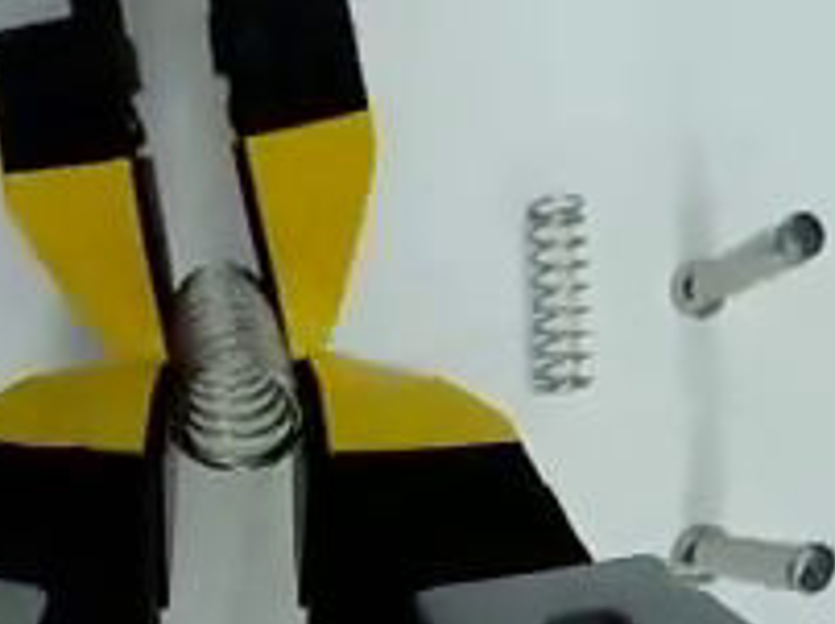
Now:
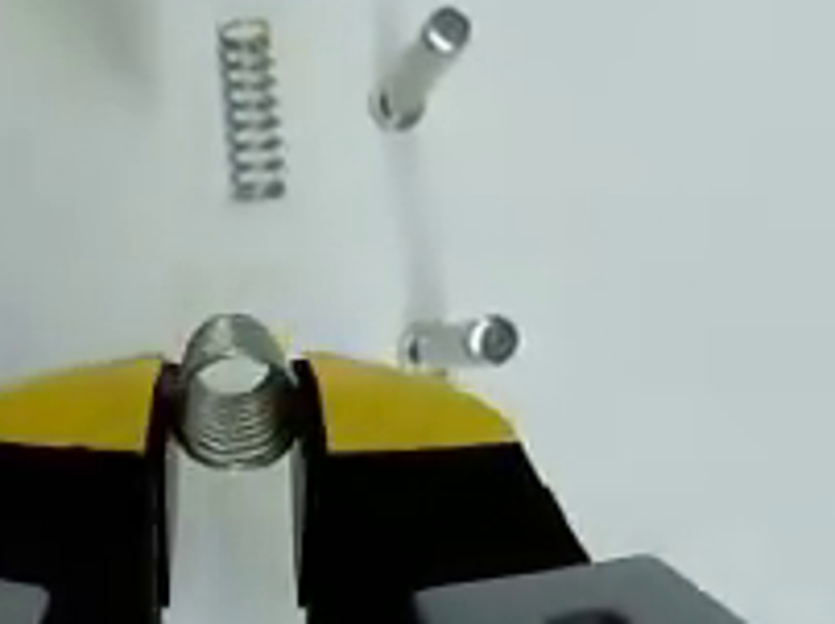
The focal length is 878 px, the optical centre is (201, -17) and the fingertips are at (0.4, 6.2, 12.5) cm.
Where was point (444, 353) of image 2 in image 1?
[736, 564]
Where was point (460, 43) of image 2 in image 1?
[811, 252]
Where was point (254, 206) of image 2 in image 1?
[556, 398]
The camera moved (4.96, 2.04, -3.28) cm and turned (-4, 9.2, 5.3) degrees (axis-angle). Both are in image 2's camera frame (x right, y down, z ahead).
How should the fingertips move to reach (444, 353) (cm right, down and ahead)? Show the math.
Same point in image 1: (736, 564)
Lens distortion: too large to triangulate
Depth ≈ 19.2 cm
Right of the camera ≈ 5.8 cm
Down from the camera ≈ 8.9 cm
From the fingertips = (right, down, depth) − fingertips = (5.8, 8.9, 19.2) − (0.4, 6.2, 12.5) = (5.4, 2.7, 6.7) cm
If I closed now, would that point be between the fingertips? no
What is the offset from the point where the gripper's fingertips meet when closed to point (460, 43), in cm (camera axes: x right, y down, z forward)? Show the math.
Same point in image 1: (811, 252)
Lens distortion: too large to triangulate
Depth ≈ 20.4 cm
Right of the camera ≈ 6.2 cm
Down from the camera ≈ 1.4 cm
From the fingertips = (right, down, depth) − fingertips = (6.2, 1.4, 20.4) − (0.4, 6.2, 12.5) = (5.8, -4.8, 7.9) cm
If I closed now, would that point be between the fingertips? no
